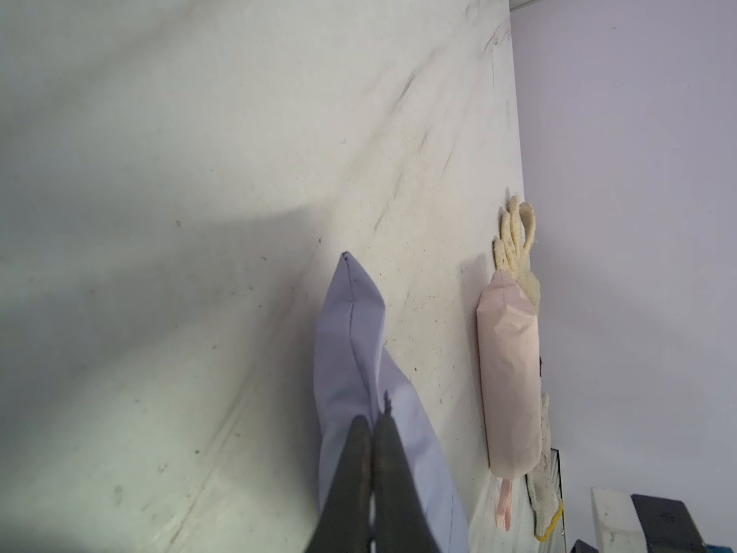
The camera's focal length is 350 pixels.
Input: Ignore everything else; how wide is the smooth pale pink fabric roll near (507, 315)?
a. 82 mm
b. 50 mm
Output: b. 50 mm
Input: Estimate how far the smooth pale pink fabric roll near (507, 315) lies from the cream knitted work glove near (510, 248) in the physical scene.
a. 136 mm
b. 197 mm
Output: a. 136 mm
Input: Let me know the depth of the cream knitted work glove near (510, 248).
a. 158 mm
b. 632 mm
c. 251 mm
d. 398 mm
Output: d. 398 mm
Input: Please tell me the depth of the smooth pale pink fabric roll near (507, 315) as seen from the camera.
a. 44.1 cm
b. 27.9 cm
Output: b. 27.9 cm
